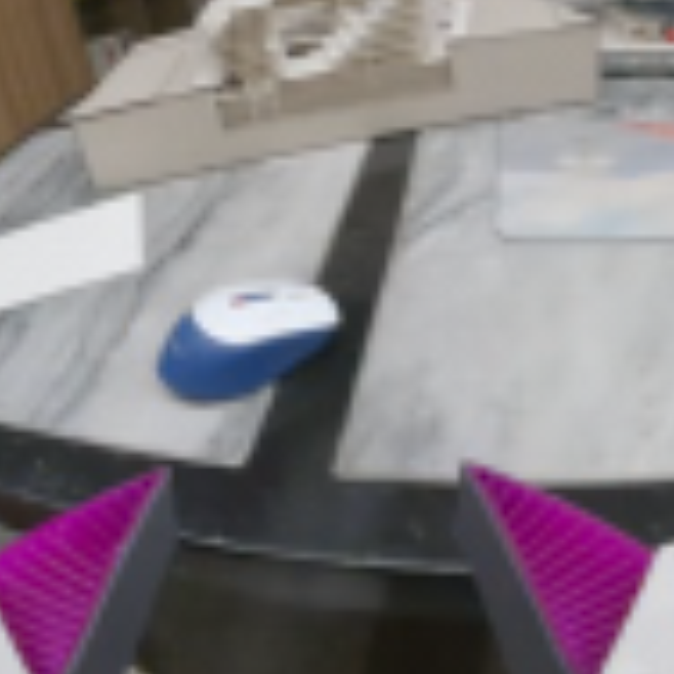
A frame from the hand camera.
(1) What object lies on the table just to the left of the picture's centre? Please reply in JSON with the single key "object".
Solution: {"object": "computer mouse"}
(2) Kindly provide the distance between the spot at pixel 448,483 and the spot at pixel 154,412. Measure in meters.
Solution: 0.170 m
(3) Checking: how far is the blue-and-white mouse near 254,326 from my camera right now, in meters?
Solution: 0.351 m
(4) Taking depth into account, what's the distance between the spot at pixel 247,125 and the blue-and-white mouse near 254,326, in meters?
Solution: 0.306 m
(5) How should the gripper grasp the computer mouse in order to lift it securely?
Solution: It should close gently on the two opposite long sides of the body and lift straight up.
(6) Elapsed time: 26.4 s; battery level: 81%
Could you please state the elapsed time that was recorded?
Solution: The recorded elapsed time is 26.4 s.
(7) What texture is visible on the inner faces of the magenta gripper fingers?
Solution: The magenta faces bear a series of parallel ridges.
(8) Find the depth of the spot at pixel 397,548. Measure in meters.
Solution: 0.260 m
